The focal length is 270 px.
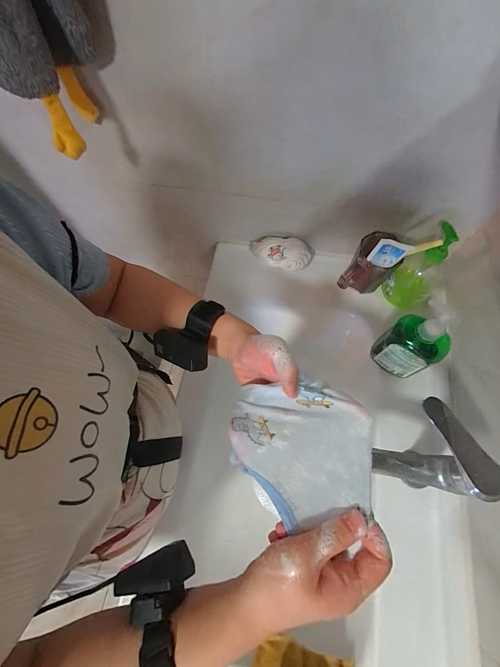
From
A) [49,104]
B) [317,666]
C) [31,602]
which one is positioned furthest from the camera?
[317,666]

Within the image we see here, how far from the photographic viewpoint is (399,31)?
272mm

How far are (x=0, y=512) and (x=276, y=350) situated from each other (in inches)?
9.14

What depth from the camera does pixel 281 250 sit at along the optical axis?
551 mm

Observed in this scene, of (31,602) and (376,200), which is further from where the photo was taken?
(376,200)

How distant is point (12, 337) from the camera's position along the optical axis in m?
0.20

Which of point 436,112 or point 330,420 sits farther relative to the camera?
point 436,112

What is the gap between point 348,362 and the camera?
0.61m

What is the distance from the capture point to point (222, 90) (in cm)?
35.5

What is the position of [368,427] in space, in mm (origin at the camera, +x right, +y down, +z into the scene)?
(108, 85, 250)

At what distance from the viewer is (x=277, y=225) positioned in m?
0.55

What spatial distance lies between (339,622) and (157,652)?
33.9 centimetres

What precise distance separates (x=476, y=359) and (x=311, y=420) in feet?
1.15

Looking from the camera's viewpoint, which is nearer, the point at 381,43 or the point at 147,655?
the point at 147,655

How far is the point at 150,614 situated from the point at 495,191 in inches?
25.64

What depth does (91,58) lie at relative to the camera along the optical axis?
1.041 feet

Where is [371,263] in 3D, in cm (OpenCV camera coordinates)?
(21.3, -12.3, 48.1)

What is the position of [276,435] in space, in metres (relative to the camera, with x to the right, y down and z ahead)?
(0.026, 0.100, 0.270)

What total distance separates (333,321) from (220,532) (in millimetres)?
462

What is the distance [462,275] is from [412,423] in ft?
0.93

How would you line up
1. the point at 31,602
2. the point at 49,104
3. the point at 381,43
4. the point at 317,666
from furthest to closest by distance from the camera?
the point at 317,666, the point at 49,104, the point at 381,43, the point at 31,602

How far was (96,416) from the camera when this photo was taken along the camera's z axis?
0.25m

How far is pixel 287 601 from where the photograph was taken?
20.5 centimetres
